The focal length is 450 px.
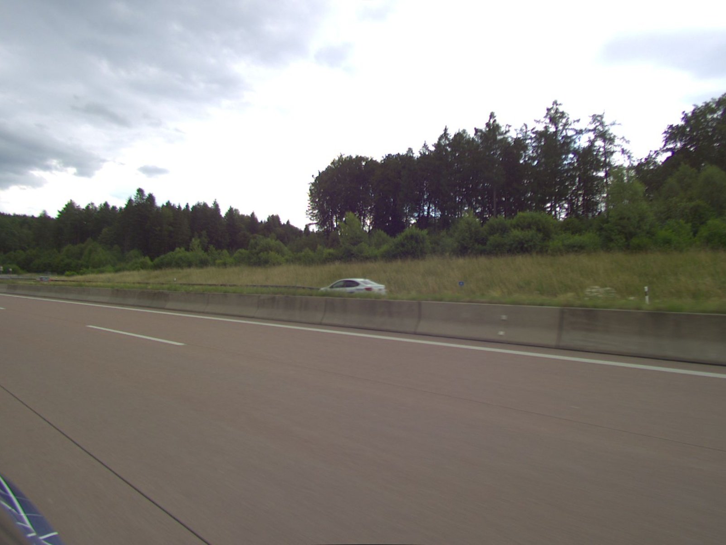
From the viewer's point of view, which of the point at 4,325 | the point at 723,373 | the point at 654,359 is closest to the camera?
the point at 723,373

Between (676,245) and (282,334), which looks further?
(676,245)

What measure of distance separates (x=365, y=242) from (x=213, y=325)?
41.4 metres

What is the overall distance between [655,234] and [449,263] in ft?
53.7

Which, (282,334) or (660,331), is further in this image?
(282,334)

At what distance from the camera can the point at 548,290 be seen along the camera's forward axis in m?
30.5

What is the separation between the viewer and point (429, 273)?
4114cm

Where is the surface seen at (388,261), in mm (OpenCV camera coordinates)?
(2725, -1144, 48436)

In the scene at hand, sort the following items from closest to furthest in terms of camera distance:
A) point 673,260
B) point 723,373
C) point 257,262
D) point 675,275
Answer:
point 723,373
point 675,275
point 673,260
point 257,262

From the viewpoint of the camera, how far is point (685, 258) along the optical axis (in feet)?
98.8

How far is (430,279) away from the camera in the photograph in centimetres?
3877

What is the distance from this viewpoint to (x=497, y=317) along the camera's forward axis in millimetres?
10043

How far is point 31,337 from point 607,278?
101ft

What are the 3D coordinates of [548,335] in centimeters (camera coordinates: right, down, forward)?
(380, 125, 921)

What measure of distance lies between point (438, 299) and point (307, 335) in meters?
3.43

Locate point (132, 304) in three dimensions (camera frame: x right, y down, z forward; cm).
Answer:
(-1173, 156, 2330)

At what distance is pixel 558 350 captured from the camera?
8812 mm

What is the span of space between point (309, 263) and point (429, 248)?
1613 cm

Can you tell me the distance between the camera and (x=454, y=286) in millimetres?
35860

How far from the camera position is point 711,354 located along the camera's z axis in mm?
7296

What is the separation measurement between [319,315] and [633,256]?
1062 inches

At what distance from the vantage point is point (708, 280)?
2613 cm

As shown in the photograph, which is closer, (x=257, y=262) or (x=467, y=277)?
(x=467, y=277)
